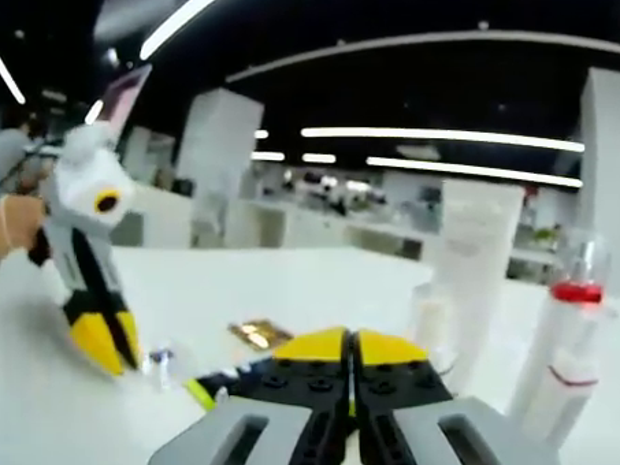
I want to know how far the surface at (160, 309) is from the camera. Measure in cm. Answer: It's about 31.8 cm away.
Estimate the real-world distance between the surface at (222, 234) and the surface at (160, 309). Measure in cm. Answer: roughly 321.0 cm
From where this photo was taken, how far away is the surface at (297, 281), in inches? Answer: 21.9 in.
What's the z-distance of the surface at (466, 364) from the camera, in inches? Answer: The depth is 6.6 in.
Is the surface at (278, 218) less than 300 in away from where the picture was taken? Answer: Yes
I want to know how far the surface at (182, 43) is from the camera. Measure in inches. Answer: It's about 125.3 in away.
